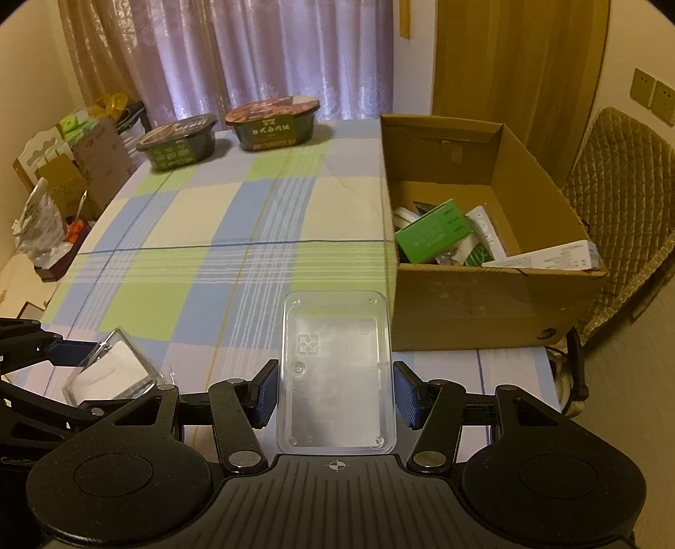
camera-to-cardboard box at (484, 304) distance (centimeters): 25.7
camera-to-spot at pixel (543, 212) distance (centimeters): 33.3
camera-to-spot at pixel (284, 445) distance (centimeters): 12.0
camera-to-spot at pixel (136, 385) distance (centimeters): 15.4
